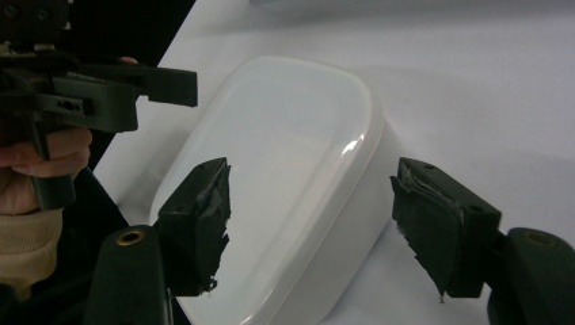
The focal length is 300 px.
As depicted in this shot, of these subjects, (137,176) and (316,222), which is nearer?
(316,222)

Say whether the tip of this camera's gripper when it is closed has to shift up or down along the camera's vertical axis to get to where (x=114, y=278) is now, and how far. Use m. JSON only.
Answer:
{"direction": "down", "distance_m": 0.017}

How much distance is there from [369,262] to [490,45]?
133 millimetres

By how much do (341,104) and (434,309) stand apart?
98 mm

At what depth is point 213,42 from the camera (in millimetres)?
370

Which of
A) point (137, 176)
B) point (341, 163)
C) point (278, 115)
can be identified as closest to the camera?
point (341, 163)

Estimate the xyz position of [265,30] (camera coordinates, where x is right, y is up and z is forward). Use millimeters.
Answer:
(-23, 137, 306)

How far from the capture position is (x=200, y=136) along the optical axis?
176 mm

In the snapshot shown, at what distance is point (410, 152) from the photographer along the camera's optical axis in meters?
0.16

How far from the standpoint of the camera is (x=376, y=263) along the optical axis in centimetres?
15.1

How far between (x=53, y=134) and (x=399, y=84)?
9.10 inches

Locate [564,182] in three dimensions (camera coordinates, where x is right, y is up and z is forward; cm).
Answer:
(11.2, -0.8, 11.9)

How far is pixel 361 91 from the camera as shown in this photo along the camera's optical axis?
114mm

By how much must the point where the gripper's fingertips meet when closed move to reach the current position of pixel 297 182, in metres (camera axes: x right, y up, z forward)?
(-0.005, -0.001, 0.005)

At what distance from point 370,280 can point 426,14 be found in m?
0.17

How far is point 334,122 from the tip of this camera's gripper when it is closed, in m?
0.03

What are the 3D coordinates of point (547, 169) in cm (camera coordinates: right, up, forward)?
(11.0, -0.3, 12.3)

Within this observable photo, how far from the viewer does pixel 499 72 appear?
0.15m

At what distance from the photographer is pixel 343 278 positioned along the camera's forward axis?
154mm

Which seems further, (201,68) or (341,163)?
(201,68)

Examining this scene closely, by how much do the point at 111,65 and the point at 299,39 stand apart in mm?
152

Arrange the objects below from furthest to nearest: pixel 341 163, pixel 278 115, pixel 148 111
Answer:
pixel 148 111 > pixel 278 115 > pixel 341 163

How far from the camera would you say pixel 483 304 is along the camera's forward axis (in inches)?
4.44

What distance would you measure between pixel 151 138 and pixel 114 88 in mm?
241

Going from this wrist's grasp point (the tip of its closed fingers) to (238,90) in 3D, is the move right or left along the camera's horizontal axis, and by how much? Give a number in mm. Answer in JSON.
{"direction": "left", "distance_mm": 37}

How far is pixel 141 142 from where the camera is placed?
1.250 ft

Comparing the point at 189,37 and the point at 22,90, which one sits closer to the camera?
the point at 22,90
